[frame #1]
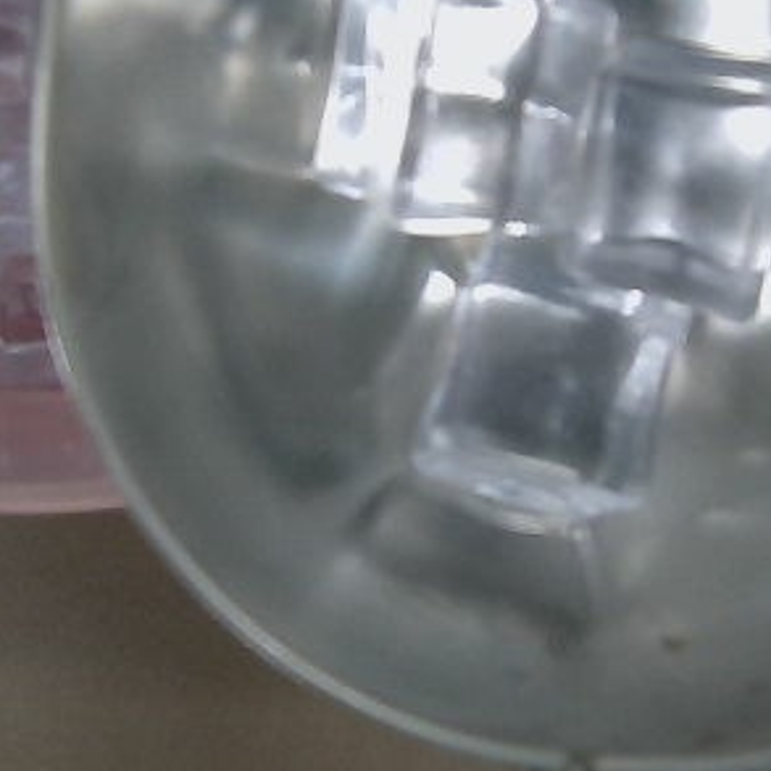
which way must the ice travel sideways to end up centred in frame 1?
left
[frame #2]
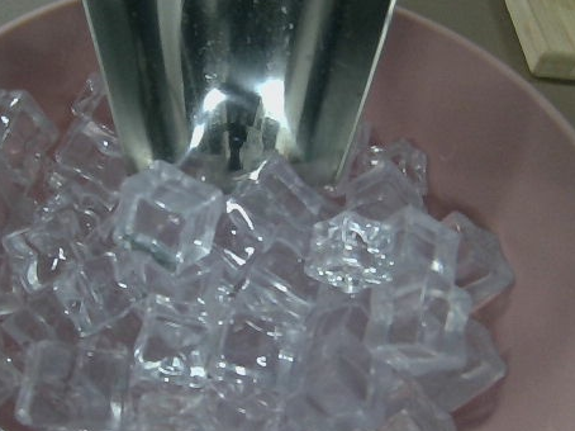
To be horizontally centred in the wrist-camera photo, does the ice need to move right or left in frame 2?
right
